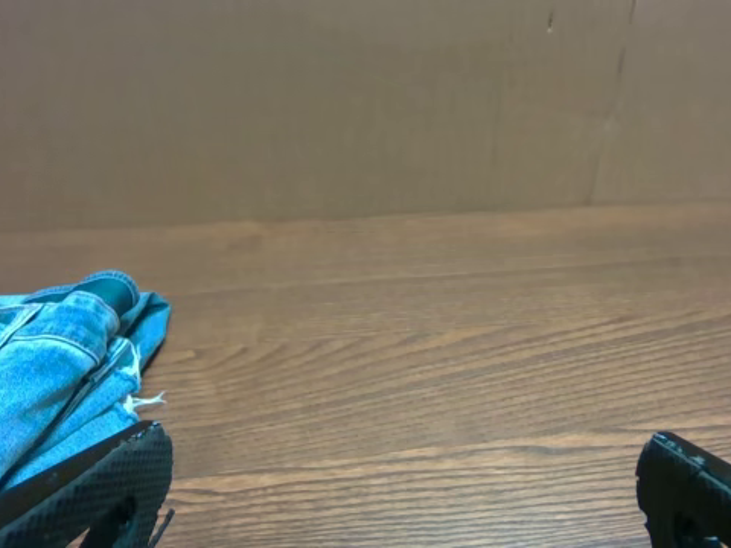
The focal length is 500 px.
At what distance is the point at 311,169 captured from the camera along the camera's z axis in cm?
58.6

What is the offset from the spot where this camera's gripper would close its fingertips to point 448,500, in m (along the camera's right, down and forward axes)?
(0.039, 0.093, 0.178)

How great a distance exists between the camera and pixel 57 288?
373 millimetres

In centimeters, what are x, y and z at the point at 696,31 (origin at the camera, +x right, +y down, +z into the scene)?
(38.5, -28.3, 53.9)

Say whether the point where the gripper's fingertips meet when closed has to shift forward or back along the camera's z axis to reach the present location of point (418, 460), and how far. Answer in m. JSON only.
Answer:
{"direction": "forward", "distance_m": 0.201}

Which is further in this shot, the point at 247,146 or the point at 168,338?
the point at 247,146

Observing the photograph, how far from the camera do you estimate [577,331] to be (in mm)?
403

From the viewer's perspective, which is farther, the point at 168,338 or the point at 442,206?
the point at 442,206

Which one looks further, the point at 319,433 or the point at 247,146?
the point at 247,146

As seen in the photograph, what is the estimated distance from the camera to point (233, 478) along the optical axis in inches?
11.49

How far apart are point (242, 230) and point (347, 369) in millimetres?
279

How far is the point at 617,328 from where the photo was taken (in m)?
0.41

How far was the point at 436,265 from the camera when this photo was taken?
506 mm

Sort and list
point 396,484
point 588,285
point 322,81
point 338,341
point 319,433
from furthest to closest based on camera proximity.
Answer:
point 322,81
point 588,285
point 338,341
point 319,433
point 396,484

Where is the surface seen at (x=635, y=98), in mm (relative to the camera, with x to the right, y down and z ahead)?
(329, -214, 573)

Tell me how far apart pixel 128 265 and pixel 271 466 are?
1.018 feet

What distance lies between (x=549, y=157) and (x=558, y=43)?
0.433ft

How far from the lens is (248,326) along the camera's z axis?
42.3 cm

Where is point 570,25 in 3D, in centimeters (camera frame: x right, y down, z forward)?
(22.6, -27.6, 52.7)

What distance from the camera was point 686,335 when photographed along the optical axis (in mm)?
392

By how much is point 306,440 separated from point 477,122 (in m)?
0.42

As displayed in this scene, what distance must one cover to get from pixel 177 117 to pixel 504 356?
42.0 cm

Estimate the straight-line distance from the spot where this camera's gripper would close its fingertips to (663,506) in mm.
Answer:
48

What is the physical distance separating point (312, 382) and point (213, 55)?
35.9 centimetres

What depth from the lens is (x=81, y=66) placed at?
51.4cm

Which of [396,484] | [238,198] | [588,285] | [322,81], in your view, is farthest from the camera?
[238,198]

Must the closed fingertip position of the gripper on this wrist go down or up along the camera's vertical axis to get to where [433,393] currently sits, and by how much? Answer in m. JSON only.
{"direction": "down", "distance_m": 0.050}
